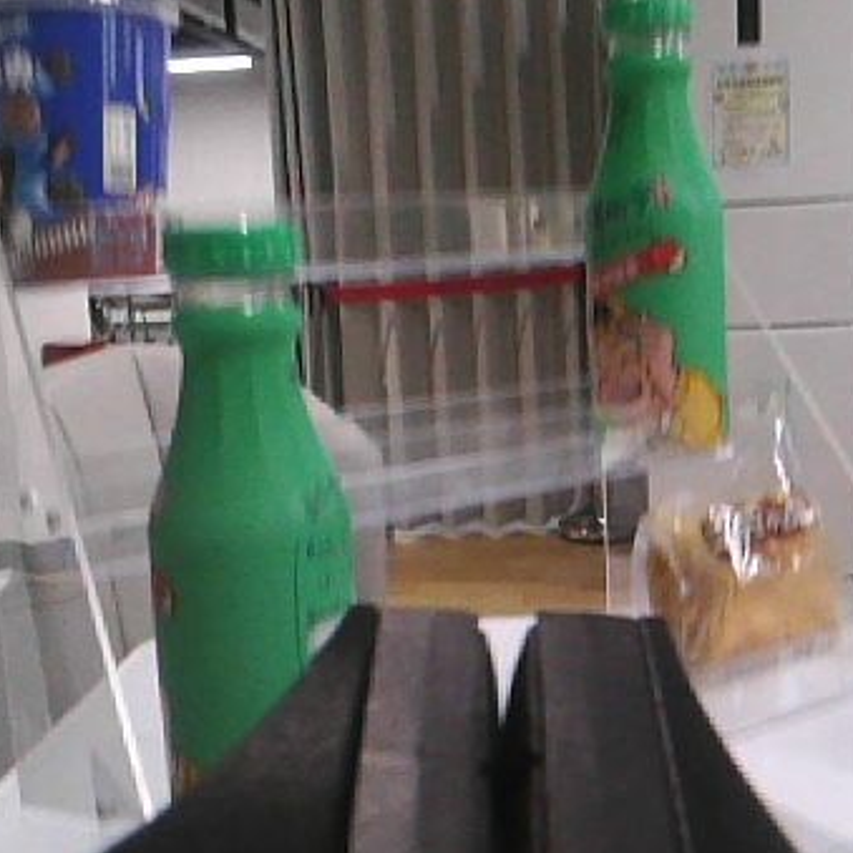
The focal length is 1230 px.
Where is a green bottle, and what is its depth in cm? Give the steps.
Pixel: (250, 527)
Edge pixels: (152, 509), (343, 497)
Size in the image = sqrt((343 - 152)^2 + (509 - 497)^2) = 191 px
Actual size ≈ 5.9 cm
Depth = focal length * actual size / size in the image = 1230 * 5.9 / 191 = 38.0 cm
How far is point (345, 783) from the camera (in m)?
0.086
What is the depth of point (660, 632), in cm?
11.1
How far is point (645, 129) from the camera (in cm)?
54.8
